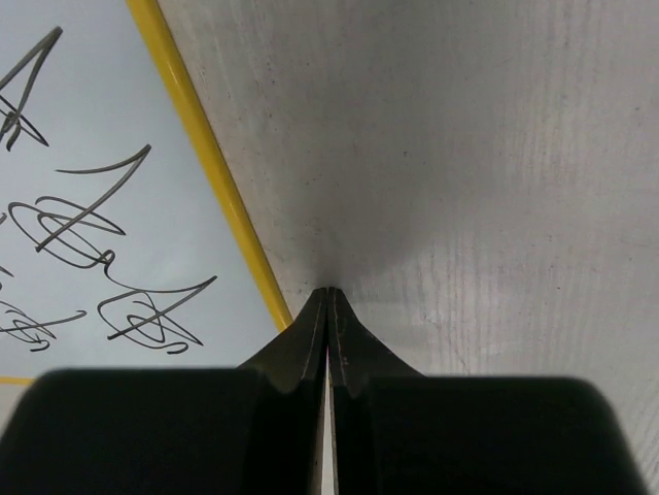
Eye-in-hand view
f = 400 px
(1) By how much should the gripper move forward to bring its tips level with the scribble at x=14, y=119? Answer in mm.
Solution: 23
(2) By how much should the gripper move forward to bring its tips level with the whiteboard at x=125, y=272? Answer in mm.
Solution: 9
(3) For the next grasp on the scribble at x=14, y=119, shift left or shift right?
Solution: left
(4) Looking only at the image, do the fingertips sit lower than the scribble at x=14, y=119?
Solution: yes
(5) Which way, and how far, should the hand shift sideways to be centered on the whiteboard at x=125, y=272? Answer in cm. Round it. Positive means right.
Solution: -8
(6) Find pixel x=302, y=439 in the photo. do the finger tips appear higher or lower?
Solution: higher
